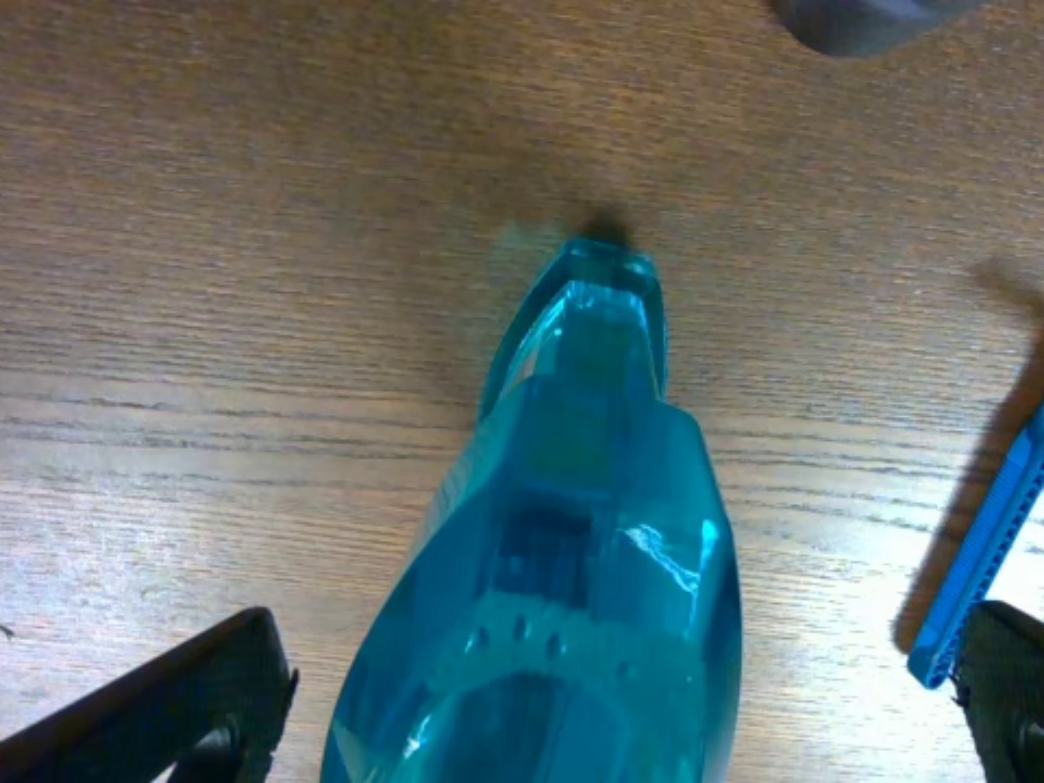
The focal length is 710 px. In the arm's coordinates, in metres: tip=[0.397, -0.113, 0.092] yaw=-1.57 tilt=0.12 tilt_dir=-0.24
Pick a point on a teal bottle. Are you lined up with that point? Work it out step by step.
Teal bottle: pixel (457, 697)
Spot straight below the gripper: (617, 391)
Offset right in the picture ≈ -0.019 m
Offset up in the picture ≈ 0.006 m (measured parallel to the ground, though from here the point appears below the landing spot)
Picture right, in the arm's axes = (cos(yaw), sin(yaw)) = (cos(-1.57), sin(-1.57)) = (0.001, -1.000)
Picture up, in the arm's axes = (-sin(yaw), cos(yaw)) = (1.000, 0.001)
Move = offset right × picture right + offset up × picture up = -0.019 × (0.001, -1.000) + 0.006 × (1.000, 0.001) = (0.006, 0.019) m
New position = tip + move = (0.397, -0.113) + (0.006, 0.019) = (0.403, -0.094) m
Length of the move = √(0.006² + 0.019²) = 0.01992 m
Lined up (within 0.02 m)? 0.01992 < 0.02, so yes
